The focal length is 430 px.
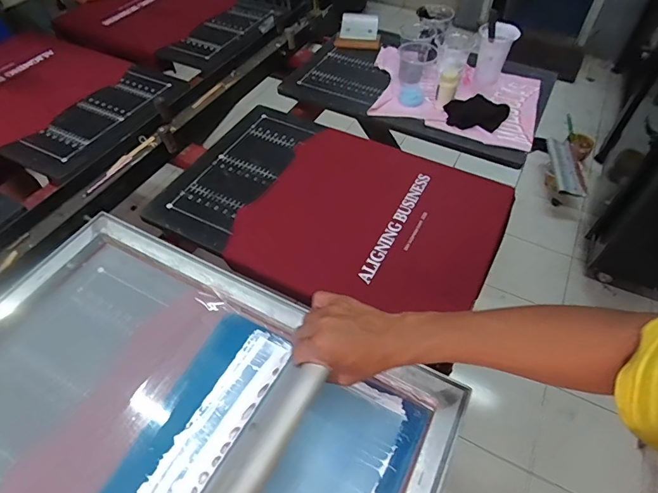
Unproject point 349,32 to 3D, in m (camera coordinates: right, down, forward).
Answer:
(0.055, -0.568, 1.142)

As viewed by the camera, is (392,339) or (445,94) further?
(445,94)

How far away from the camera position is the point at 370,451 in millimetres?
536

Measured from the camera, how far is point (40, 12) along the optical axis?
2024 mm

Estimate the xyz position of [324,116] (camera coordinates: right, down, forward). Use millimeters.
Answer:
(-10, -313, 1031)

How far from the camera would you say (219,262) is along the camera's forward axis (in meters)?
0.750

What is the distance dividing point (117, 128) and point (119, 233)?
329 millimetres

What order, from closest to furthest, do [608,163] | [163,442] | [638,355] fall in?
[638,355] → [163,442] → [608,163]

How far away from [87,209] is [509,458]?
125.1cm

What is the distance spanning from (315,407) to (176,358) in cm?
22.0

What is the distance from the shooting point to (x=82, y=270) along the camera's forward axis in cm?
69.2

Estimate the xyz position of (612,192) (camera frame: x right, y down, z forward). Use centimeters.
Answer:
(109.6, -20.7, 166.0)

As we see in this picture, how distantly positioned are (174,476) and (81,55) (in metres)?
1.056

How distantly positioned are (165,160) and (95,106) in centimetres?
27.0

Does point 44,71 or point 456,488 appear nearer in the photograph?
point 44,71

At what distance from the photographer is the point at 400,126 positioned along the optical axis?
94.5cm

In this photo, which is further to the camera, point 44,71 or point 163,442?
point 44,71

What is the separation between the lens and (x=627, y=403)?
0.346 m

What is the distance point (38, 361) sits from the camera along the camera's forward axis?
61.0cm

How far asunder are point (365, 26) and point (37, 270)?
0.956 meters

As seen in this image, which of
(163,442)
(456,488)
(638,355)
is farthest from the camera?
(456,488)

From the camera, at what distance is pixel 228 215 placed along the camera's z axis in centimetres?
78.4

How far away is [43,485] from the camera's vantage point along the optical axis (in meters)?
0.516
